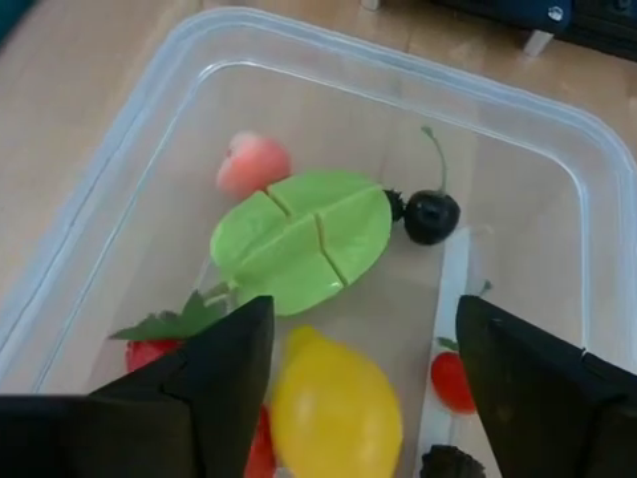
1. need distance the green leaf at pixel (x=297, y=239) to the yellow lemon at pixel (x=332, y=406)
2.2 inches.
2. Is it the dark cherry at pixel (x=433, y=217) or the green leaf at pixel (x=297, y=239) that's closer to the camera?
The green leaf.
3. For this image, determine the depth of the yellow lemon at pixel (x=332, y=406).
5.3 inches.
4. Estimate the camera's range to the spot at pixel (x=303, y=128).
8.6 inches.
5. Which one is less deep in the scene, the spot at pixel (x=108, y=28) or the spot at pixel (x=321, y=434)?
The spot at pixel (x=321, y=434).
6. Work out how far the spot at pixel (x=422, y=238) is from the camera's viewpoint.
7.5 inches.
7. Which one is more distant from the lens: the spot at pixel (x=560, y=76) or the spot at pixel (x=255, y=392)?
The spot at pixel (x=560, y=76).
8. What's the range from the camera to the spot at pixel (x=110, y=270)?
7.4 inches.
